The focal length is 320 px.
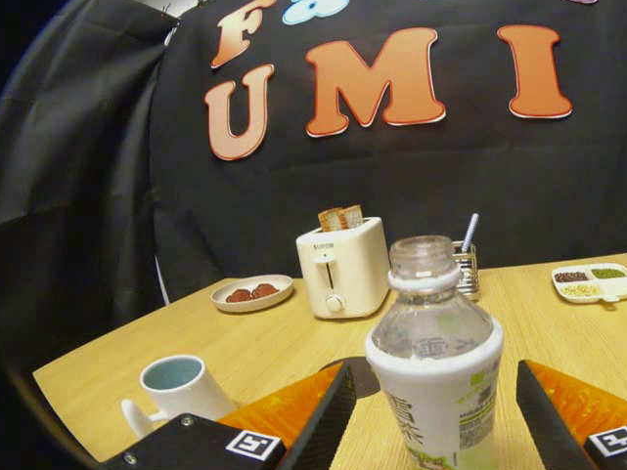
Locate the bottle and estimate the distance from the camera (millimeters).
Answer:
[438, 380], 102 millimeters

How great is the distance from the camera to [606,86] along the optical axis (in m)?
0.397

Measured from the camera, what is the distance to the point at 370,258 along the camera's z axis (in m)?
0.476

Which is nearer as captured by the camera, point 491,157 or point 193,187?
point 491,157

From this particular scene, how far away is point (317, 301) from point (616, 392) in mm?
421

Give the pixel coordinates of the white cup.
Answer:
[177, 390]

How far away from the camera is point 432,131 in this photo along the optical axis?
612mm

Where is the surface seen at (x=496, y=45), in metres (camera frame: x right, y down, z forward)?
(0.351, -0.496, 0.507)

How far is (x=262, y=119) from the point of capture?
2.724ft

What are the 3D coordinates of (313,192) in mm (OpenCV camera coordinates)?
(-3, -116, 782)

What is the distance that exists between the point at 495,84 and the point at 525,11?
10.78 inches

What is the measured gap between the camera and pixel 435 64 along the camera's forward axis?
58.1 centimetres

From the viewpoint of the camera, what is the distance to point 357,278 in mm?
461

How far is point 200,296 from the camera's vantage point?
75.3cm

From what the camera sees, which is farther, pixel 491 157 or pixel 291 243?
pixel 291 243

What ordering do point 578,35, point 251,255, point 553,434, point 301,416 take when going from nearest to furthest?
point 553,434, point 301,416, point 578,35, point 251,255

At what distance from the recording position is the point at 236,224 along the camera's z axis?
3.090 feet

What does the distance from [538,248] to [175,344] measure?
76.1 centimetres

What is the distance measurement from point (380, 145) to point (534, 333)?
0.537 meters

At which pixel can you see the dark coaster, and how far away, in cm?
(361, 373), 33.8 cm
